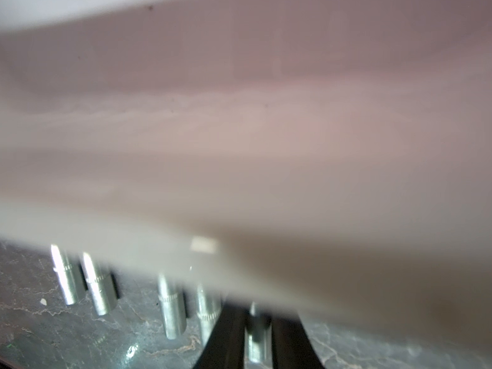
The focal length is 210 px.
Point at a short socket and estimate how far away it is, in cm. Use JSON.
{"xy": [67, 268], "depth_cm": 13.4}
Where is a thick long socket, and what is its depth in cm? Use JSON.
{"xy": [98, 277], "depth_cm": 12.6}
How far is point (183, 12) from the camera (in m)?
0.07
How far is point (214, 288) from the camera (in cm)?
10.9
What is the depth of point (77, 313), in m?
0.16
